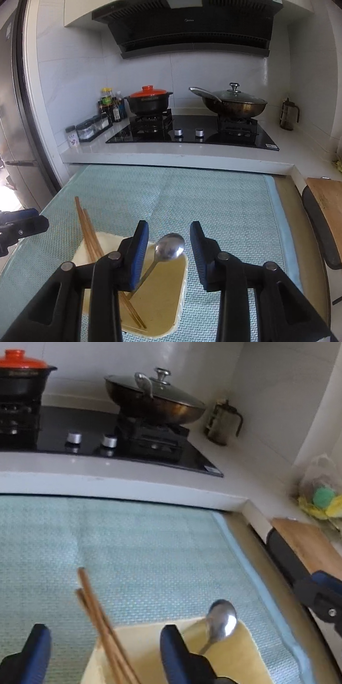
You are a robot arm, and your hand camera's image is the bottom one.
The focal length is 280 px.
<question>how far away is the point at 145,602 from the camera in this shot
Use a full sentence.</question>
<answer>In this image, the depth of the point at 145,602 is roughly 39.4 centimeters.</answer>
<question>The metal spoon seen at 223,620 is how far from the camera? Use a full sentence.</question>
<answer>From the lens, the metal spoon seen at 223,620 is about 25.2 centimeters away.</answer>
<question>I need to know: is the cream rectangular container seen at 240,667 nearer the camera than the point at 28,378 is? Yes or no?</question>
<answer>Yes</answer>
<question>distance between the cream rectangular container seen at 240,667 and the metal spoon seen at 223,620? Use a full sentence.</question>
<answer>The distance of the cream rectangular container seen at 240,667 from the metal spoon seen at 223,620 is about 5.3 centimeters.</answer>
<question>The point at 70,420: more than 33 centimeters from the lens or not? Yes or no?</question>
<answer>Yes</answer>
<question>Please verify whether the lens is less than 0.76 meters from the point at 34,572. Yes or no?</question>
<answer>Yes</answer>
